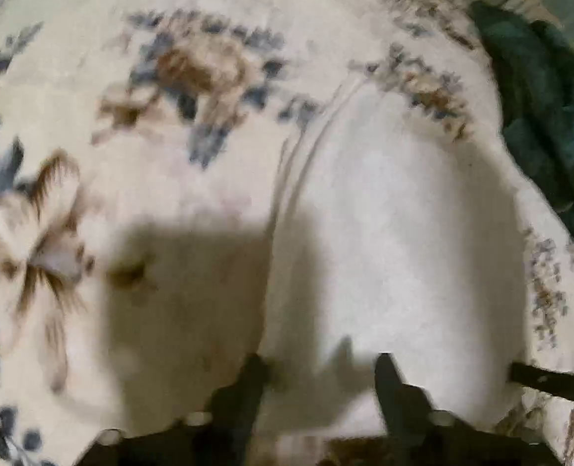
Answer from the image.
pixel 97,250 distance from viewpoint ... 15.3 cm
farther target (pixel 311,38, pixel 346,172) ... pixel 311,38
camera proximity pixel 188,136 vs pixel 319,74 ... pixel 188,136
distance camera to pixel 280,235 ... 19.7 cm
